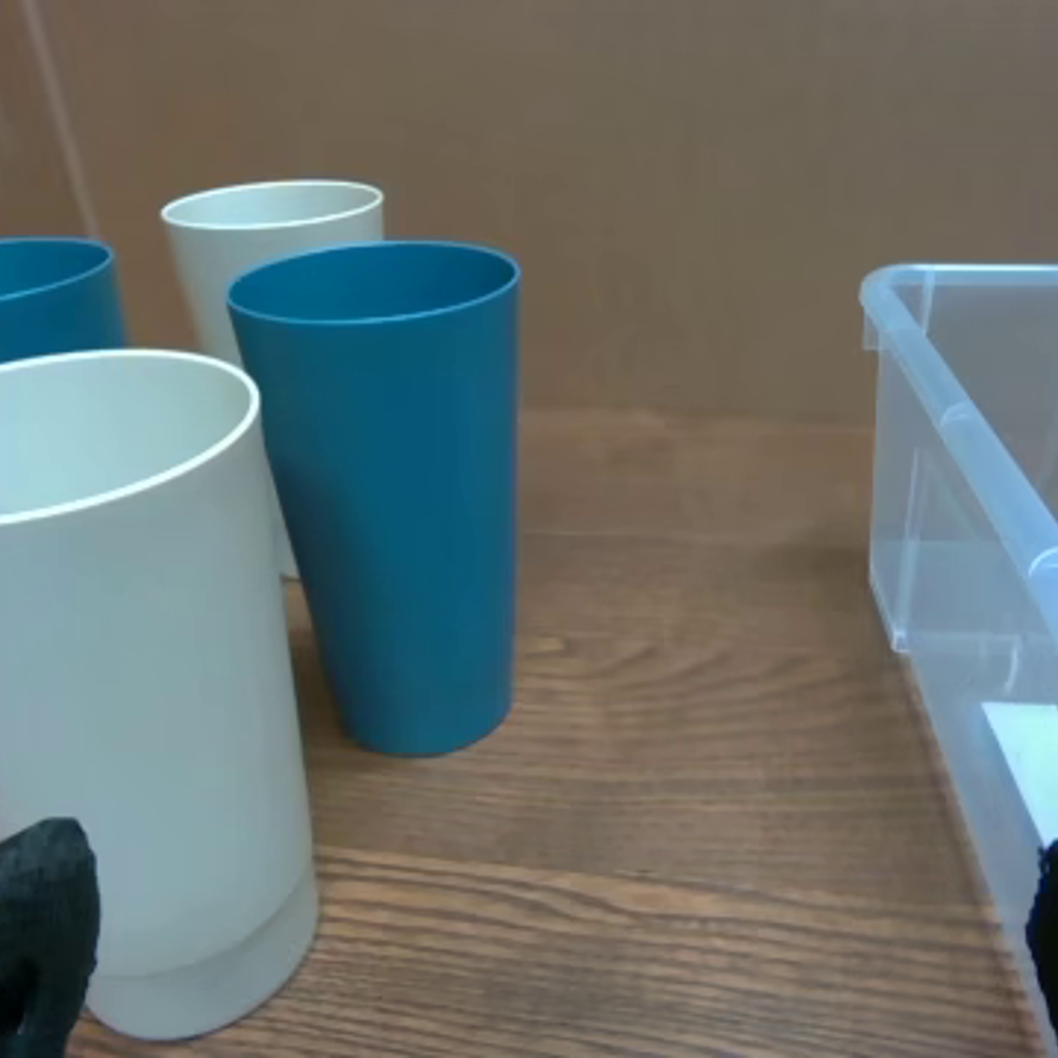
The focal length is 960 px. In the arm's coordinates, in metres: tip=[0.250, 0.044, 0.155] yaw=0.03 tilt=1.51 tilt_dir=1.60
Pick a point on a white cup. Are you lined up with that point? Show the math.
White cup: pixel (83, 721)
Spot straight below the gripper: below the image
Gap right in the image ≈ -0.100 m
Gap up in the image ≈ 0.082 m
Image right, in the arm's axes = (cos(yaw), sin(yaw)) = (cos(0.03), sin(0.03)) = (1.000, 0.030)
Image up, in the arm's axes = (-sin(yaw), cos(yaw)) = (-0.030, 1.000)
Move = gap right × image right + gap up × image up = -0.100 × (1.000, 0.030) + 0.082 × (-0.030, 1.000) = (-0.102, 0.079) m
New position = tip + move = (0.250, 0.044) + (-0.102, 0.079) = (0.148, 0.123) m
Distance to move = √((-0.102)² + 0.079²) = 0.129 m
Lined up (within 0.02 m)? 0.129 ≥ 0.02, so no
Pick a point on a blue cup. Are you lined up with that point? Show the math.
Blue cup: pixel (377, 321)
Spot straight below the gripper: below the image
Gap right in the image ≈ -0.053 m
Gap up in the image ≈ 0.183 m
Image right, in the arm's axes = (cos(yaw), sin(yaw)) = (cos(0.03), sin(0.03)) = (1.000, 0.030)
Image up, in the arm's axes = (-sin(yaw), cos(yaw)) = (-0.030, 1.000)
Move = gap right × image right + gap up × image up = -0.053 × (1.000, 0.030) + 0.183 × (-0.030, 1.000) = (-0.058, 0.181) m
New position = tip + move = (0.250, 0.044) + (-0.058, 0.181) = (0.192, 0.225) m
Distance to move = √((-0.058)² + 0.181²) = 0.190 m
Lined up (within 0.02 m)? 0.190 ≥ 0.02, so no
